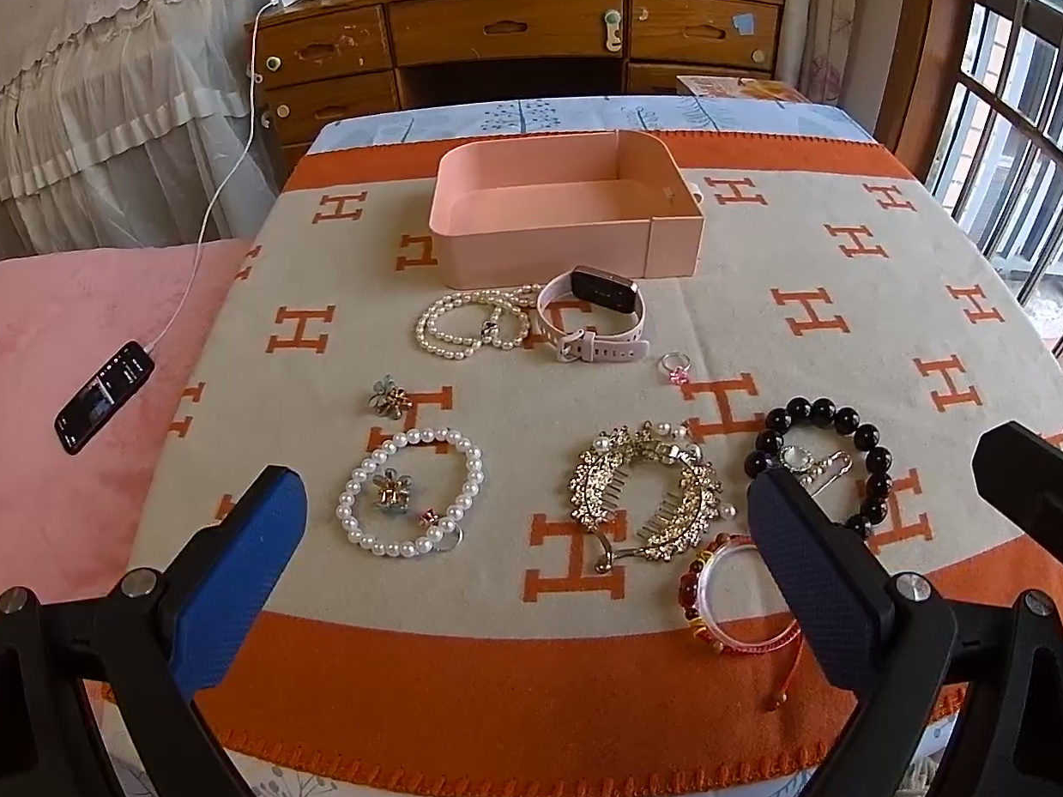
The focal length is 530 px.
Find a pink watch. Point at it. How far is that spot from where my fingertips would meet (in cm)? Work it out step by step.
Where the fingertips would meet: at (520, 461), depth ≈ 13.1 cm
Pink watch: at (588, 285), depth ≈ 32.8 cm
Ahead = object depth - fingertip depth = 32.8 - 13.1 = 19.7 cm
Right of the fingertips ≈ 4.3 cm
Down from the fingertips ≈ -5.9 cm
Straight-line distance = √(ahead² + right² + down²) = √(19.7² + 4.3² + (-5.9)²) = 21.0 cm
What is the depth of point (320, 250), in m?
0.401
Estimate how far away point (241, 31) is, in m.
1.020
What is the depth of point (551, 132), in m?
0.508
